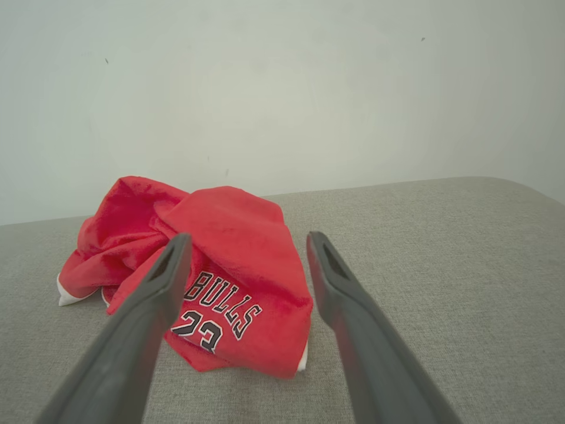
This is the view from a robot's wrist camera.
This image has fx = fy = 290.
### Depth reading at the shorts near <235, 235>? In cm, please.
The shorts near <235, 235> sits about 20.7 cm away.

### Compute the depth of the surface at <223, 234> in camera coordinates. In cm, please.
Depth: 20.4 cm.

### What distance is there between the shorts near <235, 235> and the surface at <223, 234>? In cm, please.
The distance is about 0.9 cm.

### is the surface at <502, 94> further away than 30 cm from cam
Yes.

